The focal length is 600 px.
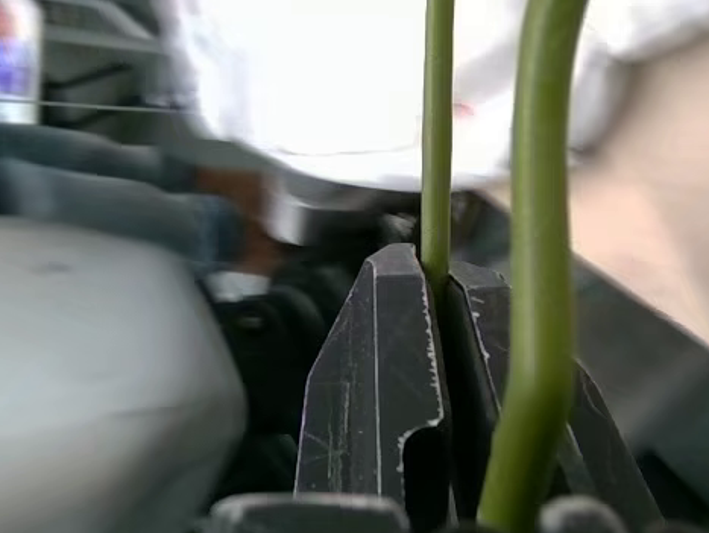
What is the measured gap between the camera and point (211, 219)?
952 millimetres

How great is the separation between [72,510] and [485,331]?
0.191 m

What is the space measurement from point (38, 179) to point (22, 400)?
2.479ft

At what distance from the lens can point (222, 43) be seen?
0.963 ft

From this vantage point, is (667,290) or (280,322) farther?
(280,322)

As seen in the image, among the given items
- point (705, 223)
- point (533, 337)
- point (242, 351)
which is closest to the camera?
point (533, 337)

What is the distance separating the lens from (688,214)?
135 mm

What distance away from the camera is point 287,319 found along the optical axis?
1.101ft

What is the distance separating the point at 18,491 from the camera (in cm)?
19.8

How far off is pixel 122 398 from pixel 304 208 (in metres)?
0.231

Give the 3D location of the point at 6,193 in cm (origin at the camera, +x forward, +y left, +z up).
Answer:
(85.2, 48.4, 10.3)

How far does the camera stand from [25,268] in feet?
0.847

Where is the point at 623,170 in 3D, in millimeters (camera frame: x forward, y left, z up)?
(146, -67, 24)

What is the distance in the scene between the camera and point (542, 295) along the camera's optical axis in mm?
51

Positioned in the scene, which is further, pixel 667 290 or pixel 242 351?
pixel 242 351

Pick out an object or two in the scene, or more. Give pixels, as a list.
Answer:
- wire (550,100)

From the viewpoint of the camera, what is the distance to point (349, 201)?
17.08 inches

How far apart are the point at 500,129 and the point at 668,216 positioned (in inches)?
2.07
